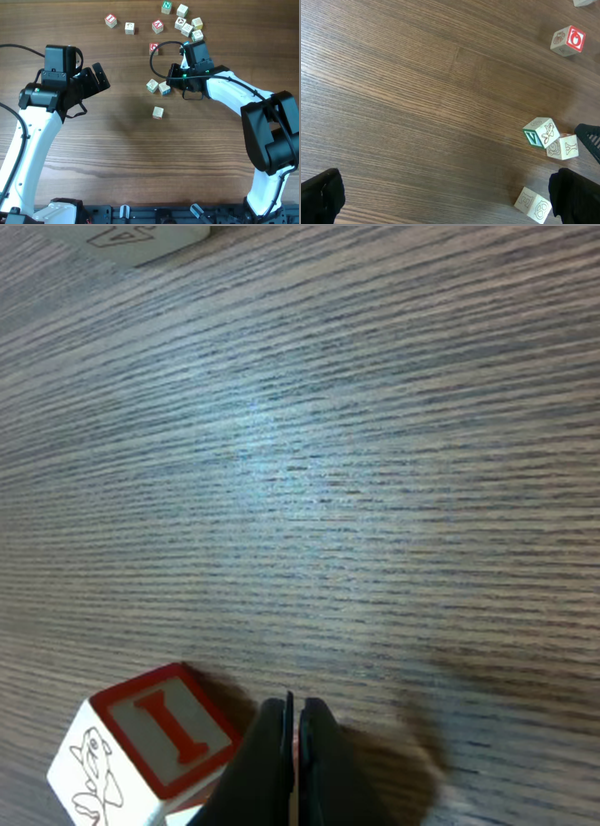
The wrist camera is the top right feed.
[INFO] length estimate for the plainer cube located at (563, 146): 1.7 inches
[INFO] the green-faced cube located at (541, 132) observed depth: 11.2 inches
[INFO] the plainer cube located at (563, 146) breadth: 1.2 inches
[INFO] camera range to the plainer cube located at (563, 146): 11.5 inches
